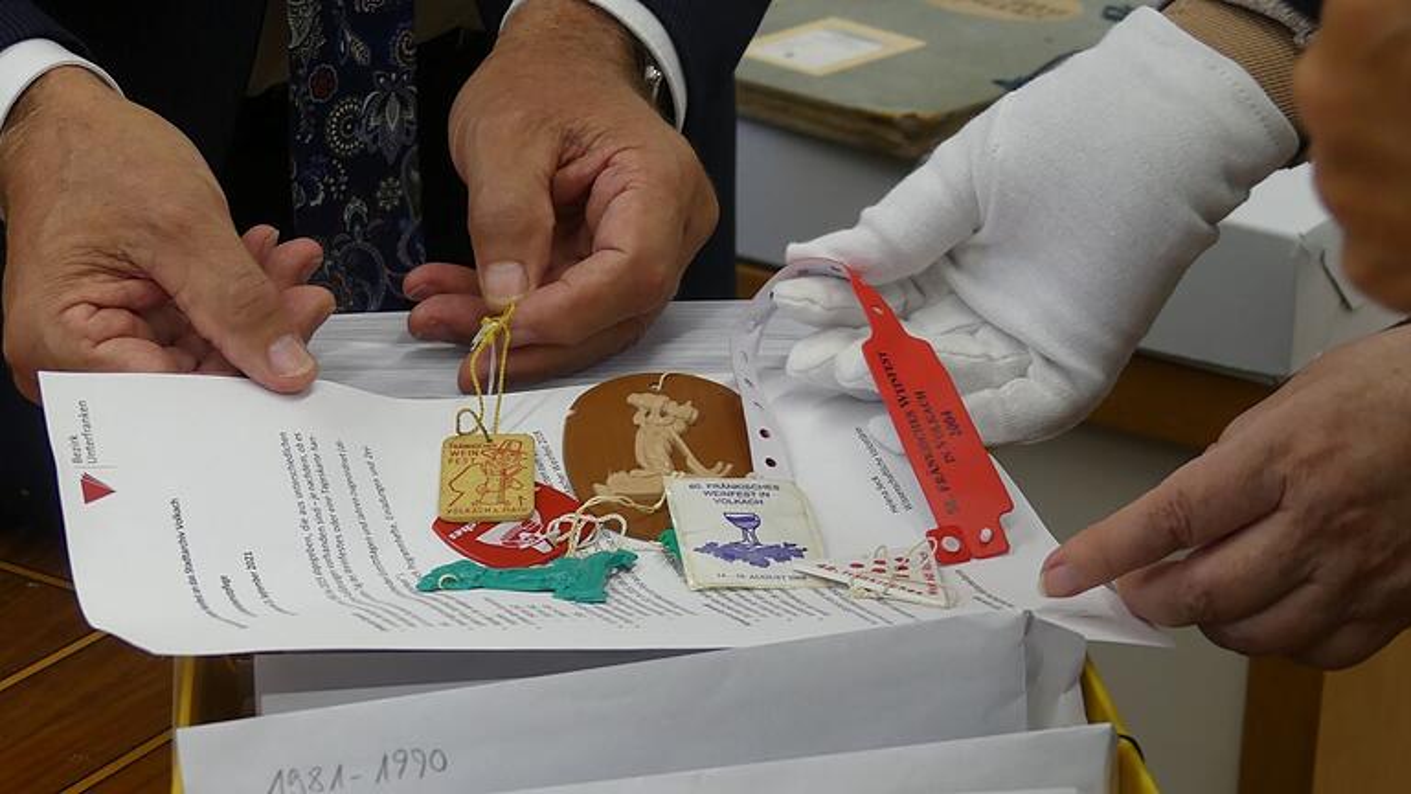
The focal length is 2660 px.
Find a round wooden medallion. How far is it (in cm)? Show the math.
Position in the image: (653, 440)
Opposite edges: (564, 464), (743, 416)
Span in pixels = √((743 − 564)² + (464 − 416)²) = 185 px
Physical span ≈ 5.2 cm
Distance = focal length × physical span ÷ span in pixels = 2660 × 5.2 ÷ 185 = 74.8 cm
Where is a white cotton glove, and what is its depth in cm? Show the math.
Position in the image: (1049, 230)
Opposite edges: (825, 385), (1252, 79)
Span in pixels = √((1252 − 825)² + (385 − 79)²) = 525 px
Physical span ≈ 15.6 cm
Distance = focal length × physical span ÷ span in pixels = 2660 × 15.6 ÷ 525 = 79.0 cm
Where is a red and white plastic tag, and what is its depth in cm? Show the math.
Position in the image: (912, 418)
Opposite edges: (757, 296), (1007, 539)
Span in pixels = √((1007 − 757)² + (539 − 296)²) = 349 px
Physical span ≈ 9.6 cm
Distance = focal length × physical span ÷ span in pixels = 2660 × 9.6 ÷ 349 = 73.2 cm
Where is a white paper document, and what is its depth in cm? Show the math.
Position in the image: (364, 521)
Opposite edges: (61, 493), (1154, 631)
Span in pixels = √((1154 − 61)² + (631 − 493)²) = 1102 px
Physical span ≈ 28.2 cm
Distance = focal length × physical span ÷ span in pixels = 2660 × 28.2 ÷ 1102 = 68.1 cm
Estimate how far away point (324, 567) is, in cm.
67.2
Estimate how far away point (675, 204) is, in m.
0.821
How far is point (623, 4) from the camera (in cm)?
88.0
